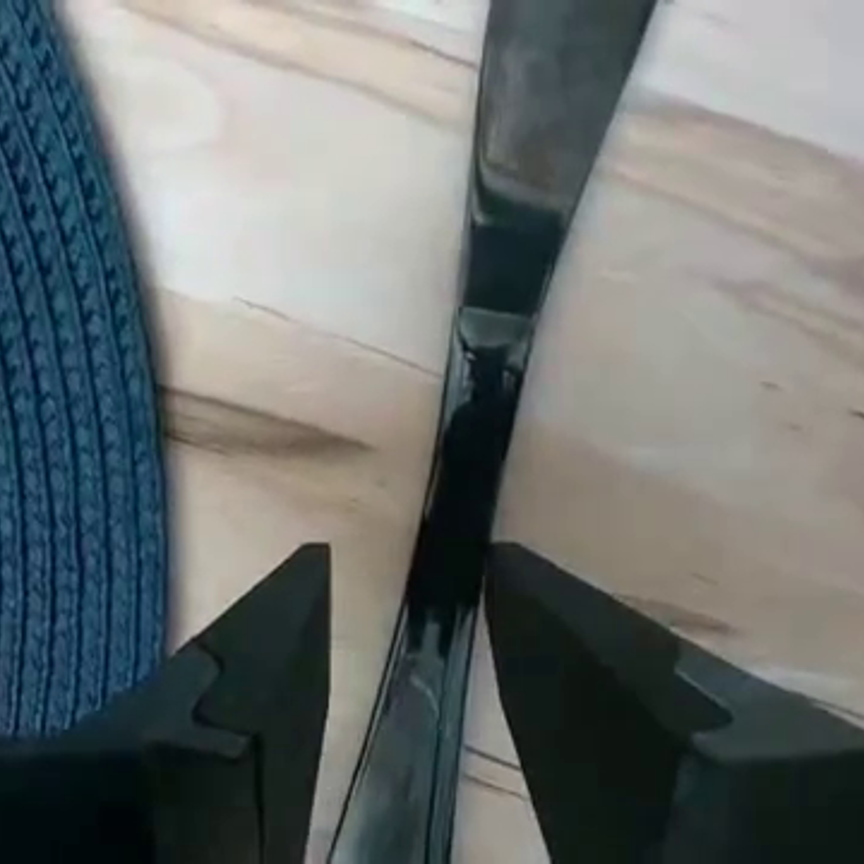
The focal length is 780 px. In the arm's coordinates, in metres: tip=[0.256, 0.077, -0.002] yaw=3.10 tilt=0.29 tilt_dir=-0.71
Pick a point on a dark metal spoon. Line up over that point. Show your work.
Dark metal spoon: at (560, 44)
Spot straight below the gripper: (411, 558)
Gap right in the picture ≈ 0.018 m
Gap up in the picture ≈ 0.069 m
Picture right, in the arm's axes = (cos(yaw), sin(yaw)) = (cos(3.10), sin(3.10)) = (-0.999, 0.042)
Picture up, in the arm's axes = (-sin(yaw), cos(yaw)) = (-0.042, -0.999)
Move = gap right * picture right + gap up * picture up = 0.018 * (-0.999, 0.042) + 0.069 * (-0.042, -0.999) = (-0.021, -0.068) m
Goal = tip + move = (0.256, 0.077) + (-0.021, -0.068) = (0.235, 0.009) m
Length of the move = sqrt((-0.021)^2 + (-0.068)^2) = 0.071 m
Lined up to begin with (within 0.02 m)? 0.071 >= 0.02, so no
